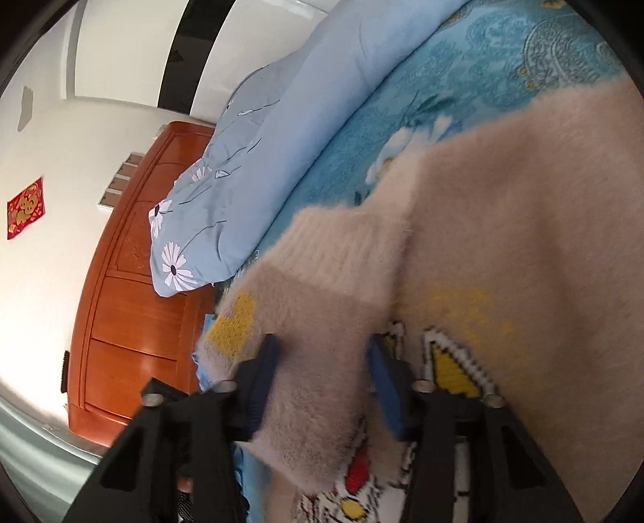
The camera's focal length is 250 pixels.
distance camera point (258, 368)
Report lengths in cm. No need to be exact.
That's 9cm.
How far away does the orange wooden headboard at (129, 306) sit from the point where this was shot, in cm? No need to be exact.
About 70cm from the camera.
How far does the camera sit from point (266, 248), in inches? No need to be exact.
17in from the camera.
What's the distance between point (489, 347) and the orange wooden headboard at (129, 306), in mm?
Best guess: 981mm.
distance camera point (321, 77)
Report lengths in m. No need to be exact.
Somewhere near 0.24m.
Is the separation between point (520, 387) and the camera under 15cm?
Yes.
